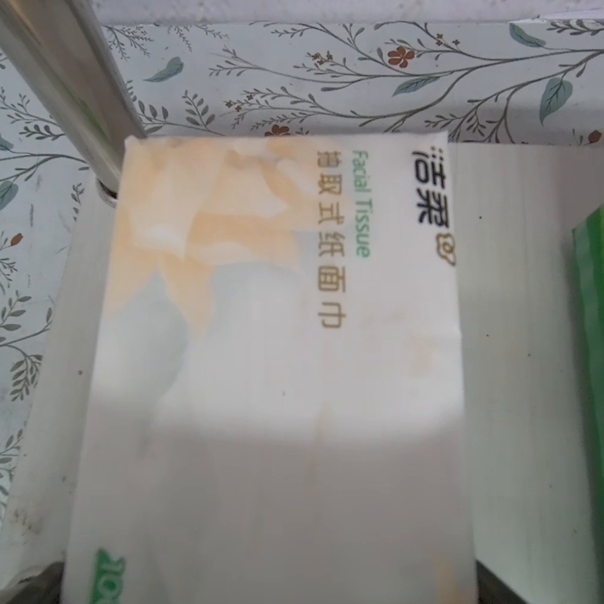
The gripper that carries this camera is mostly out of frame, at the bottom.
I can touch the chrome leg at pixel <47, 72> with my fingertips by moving 7cm to the left, 10cm up and 8cm forward.
